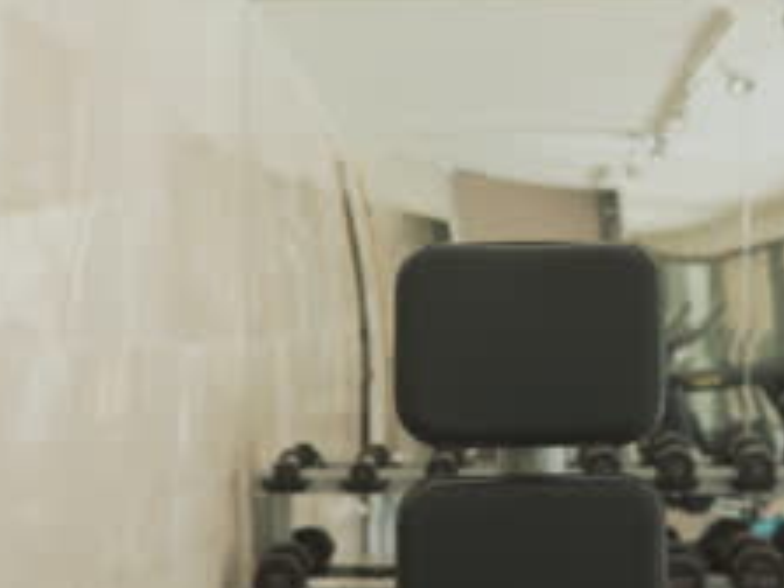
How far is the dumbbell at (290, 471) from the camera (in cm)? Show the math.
Endpoints: (312, 444), (270, 492)
Real size: about 18.9 cm
Size in the image = sqrt((312 - 270)^2 + (492 - 444)^2) = 64 px
Focal length: about 1470 px
Depth = focal length * real size / size in the image = 1470 * 18.9 / 64 = 434.1 cm
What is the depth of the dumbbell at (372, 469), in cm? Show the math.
Endpoints: (382, 445), (360, 494)
Real size: about 15.9 cm
Size in the image = sqrt((382 - 360)^2 + (494 - 445)^2) = 54 px
Depth = focal length * real size / size in the image = 1470 * 15.9 / 54 = 432.8 cm
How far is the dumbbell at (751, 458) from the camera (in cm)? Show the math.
Endpoints: (751, 431), (751, 492)
Real size: about 18.2 cm
Size in the image = 492 - 431 = 61 px
Depth = focal length * real size / size in the image = 1470 * 18.2 / 61 = 438.6 cm
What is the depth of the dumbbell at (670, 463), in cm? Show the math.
Endpoints: (670, 431), (670, 494)
Real size: about 19.2 cm
Size in the image = 494 - 431 = 63 px
Depth = focal length * real size / size in the image = 1470 * 19.2 / 63 = 448.0 cm
